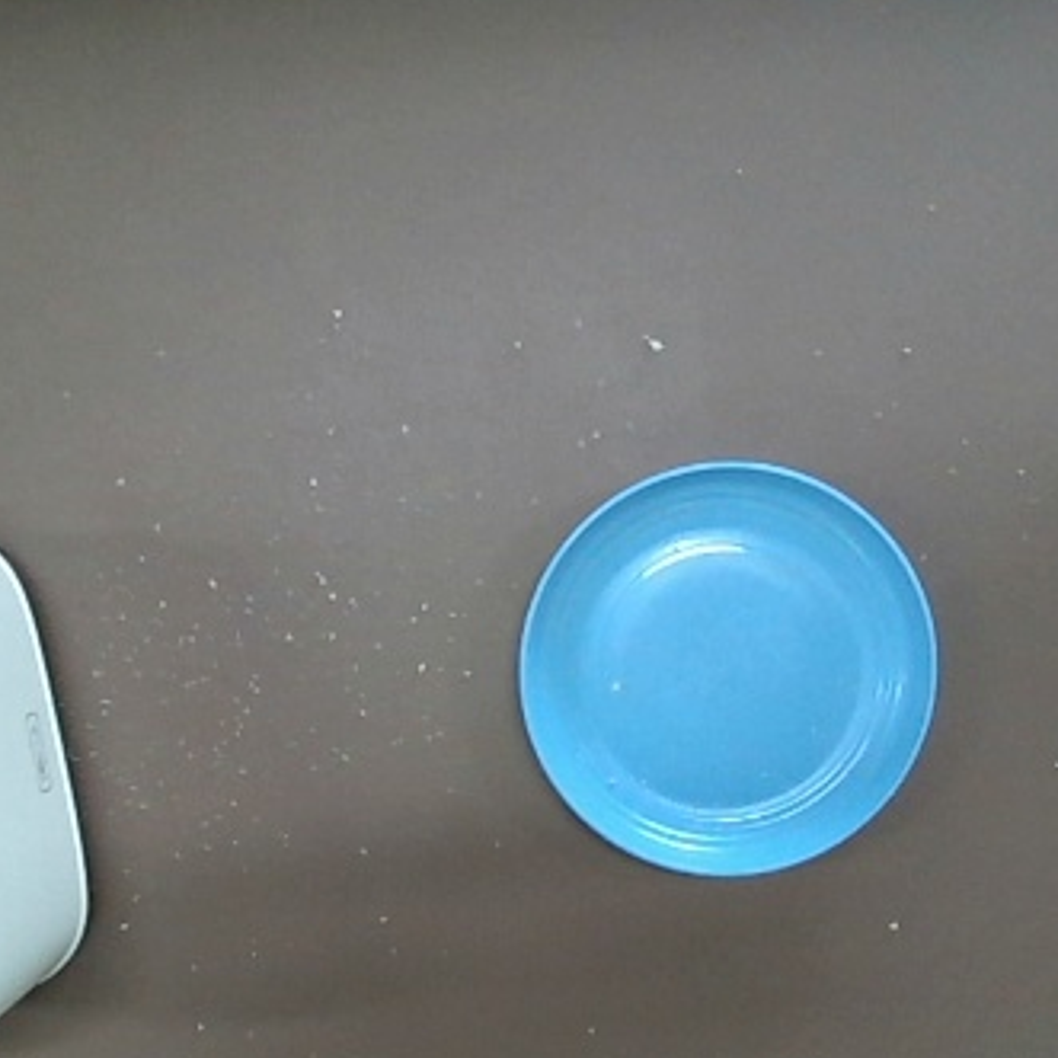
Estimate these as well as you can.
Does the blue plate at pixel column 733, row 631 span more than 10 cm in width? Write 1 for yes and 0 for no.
1
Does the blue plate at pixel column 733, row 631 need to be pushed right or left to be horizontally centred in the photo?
left
